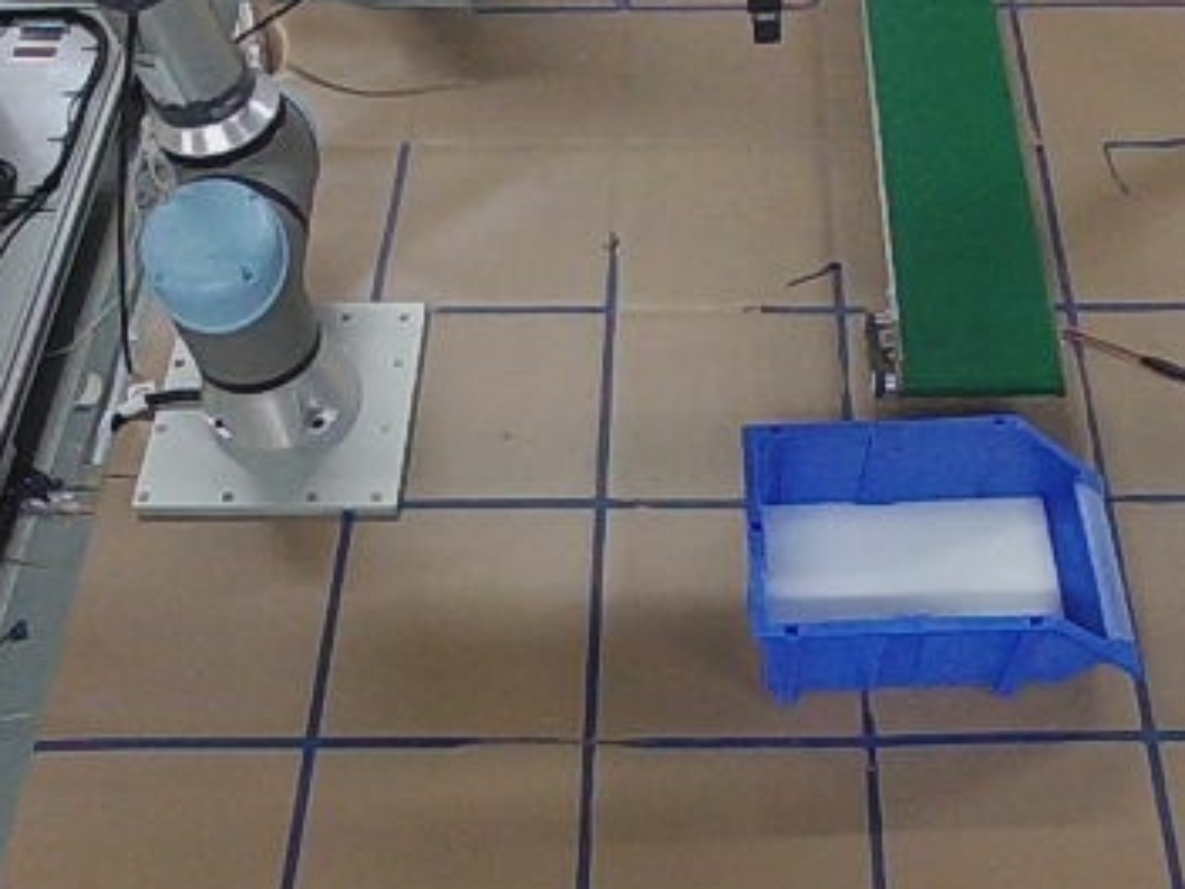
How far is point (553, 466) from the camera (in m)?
1.20
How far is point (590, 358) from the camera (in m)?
1.27
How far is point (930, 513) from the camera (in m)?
1.14
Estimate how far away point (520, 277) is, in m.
1.32
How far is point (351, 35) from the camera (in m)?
1.50
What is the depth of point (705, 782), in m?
1.04
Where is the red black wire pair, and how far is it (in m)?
(1163, 368), 1.256 m
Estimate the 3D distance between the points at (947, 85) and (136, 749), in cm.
105.8
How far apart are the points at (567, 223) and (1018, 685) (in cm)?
69.7
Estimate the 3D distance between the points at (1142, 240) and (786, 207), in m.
0.39
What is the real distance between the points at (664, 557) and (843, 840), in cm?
30.8
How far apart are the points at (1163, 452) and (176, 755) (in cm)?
94.2
